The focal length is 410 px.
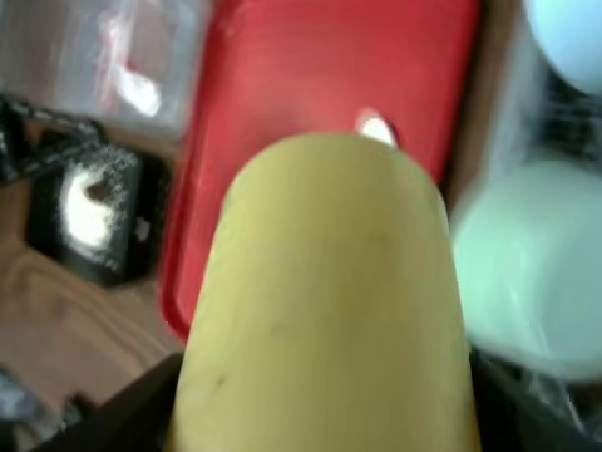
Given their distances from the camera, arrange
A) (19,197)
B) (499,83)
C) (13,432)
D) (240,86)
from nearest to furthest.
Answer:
(499,83) → (240,86) → (19,197) → (13,432)

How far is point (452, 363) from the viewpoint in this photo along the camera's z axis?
80 millimetres

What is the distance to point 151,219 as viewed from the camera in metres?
0.53

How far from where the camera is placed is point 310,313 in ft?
0.25

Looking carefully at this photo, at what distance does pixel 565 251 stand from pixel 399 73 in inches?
8.97

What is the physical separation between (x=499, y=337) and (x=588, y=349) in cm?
4.5

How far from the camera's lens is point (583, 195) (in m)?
0.18

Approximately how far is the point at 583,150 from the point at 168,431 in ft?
0.97

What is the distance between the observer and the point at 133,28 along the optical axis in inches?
16.86

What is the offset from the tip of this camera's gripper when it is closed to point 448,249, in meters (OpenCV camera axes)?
(0.031, -0.029, 0.005)

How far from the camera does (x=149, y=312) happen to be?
1.732ft

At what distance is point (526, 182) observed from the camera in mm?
193

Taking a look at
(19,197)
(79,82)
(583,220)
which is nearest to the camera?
(583,220)

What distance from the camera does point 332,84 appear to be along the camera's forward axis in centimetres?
38.9

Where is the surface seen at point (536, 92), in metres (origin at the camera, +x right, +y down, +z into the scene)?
(0.143, -0.081, 0.237)

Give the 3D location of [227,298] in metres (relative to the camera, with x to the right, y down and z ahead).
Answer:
(-0.015, 0.015, 0.085)

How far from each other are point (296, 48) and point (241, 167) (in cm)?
13.7

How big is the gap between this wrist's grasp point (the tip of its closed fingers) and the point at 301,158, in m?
0.05

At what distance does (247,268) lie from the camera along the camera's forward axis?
0.282ft

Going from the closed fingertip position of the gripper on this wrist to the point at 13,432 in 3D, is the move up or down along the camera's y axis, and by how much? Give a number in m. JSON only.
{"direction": "down", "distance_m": 0.907}

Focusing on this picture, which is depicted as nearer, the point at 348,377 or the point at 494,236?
the point at 348,377

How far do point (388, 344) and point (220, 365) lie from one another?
0.104 ft

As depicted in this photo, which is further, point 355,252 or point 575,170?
point 575,170

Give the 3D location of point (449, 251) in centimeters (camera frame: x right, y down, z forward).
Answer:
(3.7, 0.6, 10.0)

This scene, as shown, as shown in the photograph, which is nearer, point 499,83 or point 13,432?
point 499,83

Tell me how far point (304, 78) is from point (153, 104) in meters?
0.22

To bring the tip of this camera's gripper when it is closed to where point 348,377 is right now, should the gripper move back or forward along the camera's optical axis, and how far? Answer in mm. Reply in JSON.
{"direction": "back", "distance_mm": 24}
